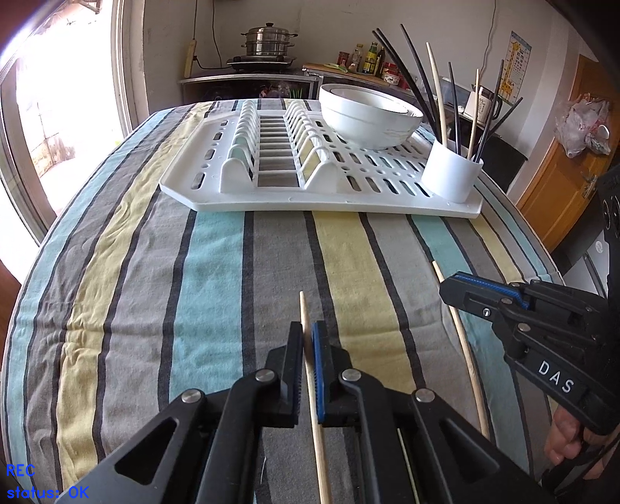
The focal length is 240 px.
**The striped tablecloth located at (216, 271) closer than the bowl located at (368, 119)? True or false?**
True.

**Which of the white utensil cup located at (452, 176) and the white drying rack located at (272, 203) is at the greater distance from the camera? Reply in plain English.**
The white utensil cup, I'd say.

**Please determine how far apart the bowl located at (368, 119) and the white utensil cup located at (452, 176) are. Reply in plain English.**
That's roughly 0.120 m.

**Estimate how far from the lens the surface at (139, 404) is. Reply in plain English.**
Around 0.095 m.

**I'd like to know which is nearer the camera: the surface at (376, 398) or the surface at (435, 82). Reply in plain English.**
I'd say the surface at (376, 398).

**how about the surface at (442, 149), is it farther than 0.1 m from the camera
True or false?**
True.

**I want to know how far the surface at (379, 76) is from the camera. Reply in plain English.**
1.092 m, roughly.

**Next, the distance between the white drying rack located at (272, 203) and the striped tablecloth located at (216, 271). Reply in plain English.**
~0.070 m

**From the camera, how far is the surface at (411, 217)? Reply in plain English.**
Depth: 0.224 m.

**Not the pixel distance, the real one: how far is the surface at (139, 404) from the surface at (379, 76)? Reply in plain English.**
Roughly 1.716 m in a straight line.

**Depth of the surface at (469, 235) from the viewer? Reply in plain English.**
Roughly 0.226 m.

